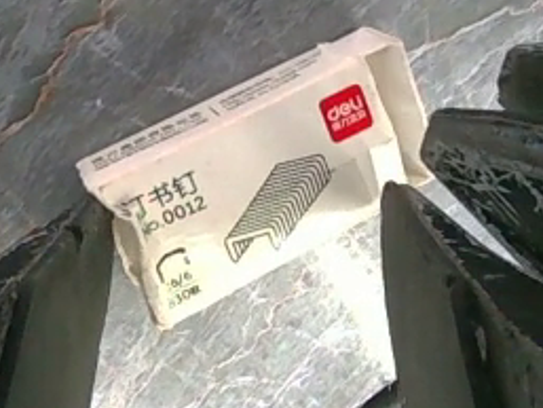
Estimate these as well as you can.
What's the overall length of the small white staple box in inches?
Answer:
~2.4 inches
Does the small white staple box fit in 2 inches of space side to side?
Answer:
Yep
